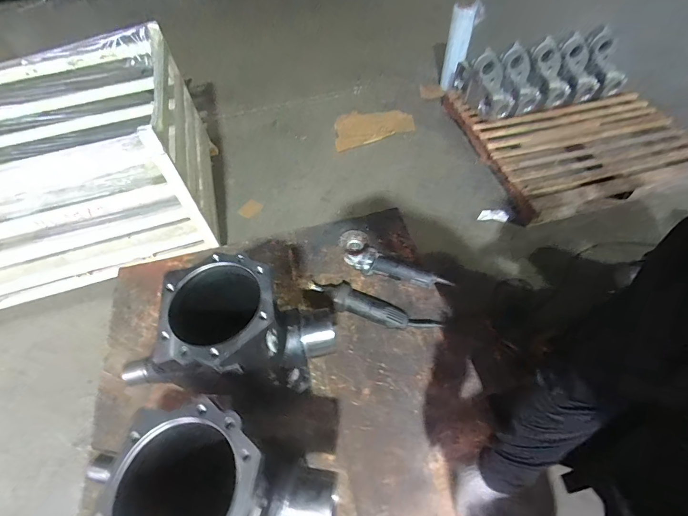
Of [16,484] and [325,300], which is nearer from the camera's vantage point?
[325,300]

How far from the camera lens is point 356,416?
81.1 centimetres

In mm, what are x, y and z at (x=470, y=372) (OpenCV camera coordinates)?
(311, 280, 839)

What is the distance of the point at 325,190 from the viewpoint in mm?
1991

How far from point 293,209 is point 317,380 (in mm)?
1297

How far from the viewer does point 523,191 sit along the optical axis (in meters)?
1.616

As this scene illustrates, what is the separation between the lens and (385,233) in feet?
3.609

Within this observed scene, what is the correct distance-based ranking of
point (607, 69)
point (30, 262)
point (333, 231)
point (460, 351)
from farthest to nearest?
point (607, 69)
point (30, 262)
point (333, 231)
point (460, 351)

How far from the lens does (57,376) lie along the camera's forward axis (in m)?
1.420

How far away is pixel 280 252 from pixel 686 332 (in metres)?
0.974

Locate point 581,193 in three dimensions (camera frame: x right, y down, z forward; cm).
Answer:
(111.3, -30.4, 160.4)

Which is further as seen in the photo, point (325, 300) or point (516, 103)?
point (516, 103)

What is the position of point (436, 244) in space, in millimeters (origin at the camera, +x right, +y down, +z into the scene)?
(457, -67, 1700)

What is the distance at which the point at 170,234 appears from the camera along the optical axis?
164.5 centimetres

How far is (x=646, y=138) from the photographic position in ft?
5.468

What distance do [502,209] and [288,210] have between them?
1.149 m

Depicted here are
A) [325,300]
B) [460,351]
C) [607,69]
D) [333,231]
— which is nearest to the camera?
[460,351]

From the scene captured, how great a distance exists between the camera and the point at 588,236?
5.092 ft

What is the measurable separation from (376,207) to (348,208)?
150mm

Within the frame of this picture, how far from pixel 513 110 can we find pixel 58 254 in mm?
2352

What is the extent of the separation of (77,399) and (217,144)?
1596 mm

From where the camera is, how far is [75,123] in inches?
79.45

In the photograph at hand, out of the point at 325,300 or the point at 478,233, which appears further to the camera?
the point at 478,233
